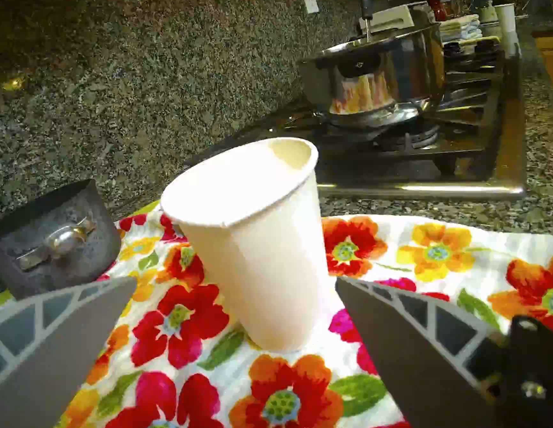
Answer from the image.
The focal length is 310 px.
Query: Tell me how far into the scene the spot at 340,345 sits, measured from the camera. In centimeters, please.
Result: 18.1 cm
Query: Estimate the camera's range to the spot at 71,136. In centimeters, please.
Result: 46.3 cm
Query: depth from camera for the spot at 162,87
In centimeters, please.
Result: 58.3 cm
Query: What's the length of the vector from the spot at 71,136 to the spot at 310,131? In centimeters, please.
Result: 41.4 cm
Query: Is the spot at 213,30 nearer than 120 cm to the camera or not?
Result: yep
